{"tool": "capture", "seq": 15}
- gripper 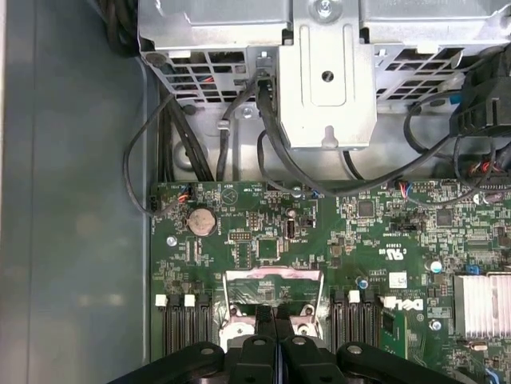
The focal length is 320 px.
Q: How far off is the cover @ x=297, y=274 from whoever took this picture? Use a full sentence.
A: The distance between the lens and the cover @ x=297, y=274 is 19.1 cm.
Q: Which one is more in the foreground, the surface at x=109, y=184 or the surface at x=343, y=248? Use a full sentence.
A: Comparing the surface at x=109, y=184 with the surface at x=343, y=248, the nearer to the camera is the surface at x=109, y=184.
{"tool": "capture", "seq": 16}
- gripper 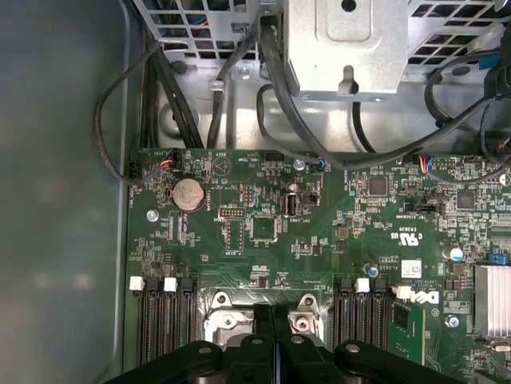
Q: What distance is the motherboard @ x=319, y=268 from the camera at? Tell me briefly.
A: From the lens, the motherboard @ x=319, y=268 is about 20.4 cm away.
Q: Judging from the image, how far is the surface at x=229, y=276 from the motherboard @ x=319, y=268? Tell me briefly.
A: The surface at x=229, y=276 and the motherboard @ x=319, y=268 are 5.8 cm apart.
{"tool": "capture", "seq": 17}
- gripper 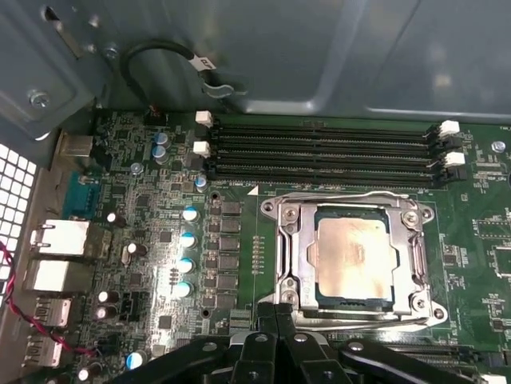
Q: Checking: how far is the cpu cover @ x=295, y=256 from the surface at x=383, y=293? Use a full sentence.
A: In the real scene, the cpu cover @ x=295, y=256 and the surface at x=383, y=293 are separated by 5.0 cm, point to point.
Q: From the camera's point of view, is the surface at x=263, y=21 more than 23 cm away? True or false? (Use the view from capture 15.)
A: false
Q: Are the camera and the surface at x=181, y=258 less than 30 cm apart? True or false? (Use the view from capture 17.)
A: true
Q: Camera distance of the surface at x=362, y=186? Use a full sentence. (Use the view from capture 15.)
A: Looking through the camera, the surface at x=362, y=186 is about 22.9 cm away.
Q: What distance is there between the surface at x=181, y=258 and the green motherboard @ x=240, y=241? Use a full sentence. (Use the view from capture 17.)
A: The surface at x=181, y=258 and the green motherboard @ x=240, y=241 sit about 3.5 cm from each other.
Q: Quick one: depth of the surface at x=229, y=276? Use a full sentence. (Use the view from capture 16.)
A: The photo places the surface at x=229, y=276 at a depth of 20.4 cm.
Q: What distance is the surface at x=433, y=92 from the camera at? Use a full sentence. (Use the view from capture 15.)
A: In camera coordinates, the surface at x=433, y=92 has a depth of 23.1 cm.
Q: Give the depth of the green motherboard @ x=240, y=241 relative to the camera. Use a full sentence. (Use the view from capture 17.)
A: As far as I can tell, the green motherboard @ x=240, y=241 is 18.2 cm from the camera.
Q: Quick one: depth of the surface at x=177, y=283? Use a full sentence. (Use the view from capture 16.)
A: The distance between the lens and the surface at x=177, y=283 is 19.4 cm.
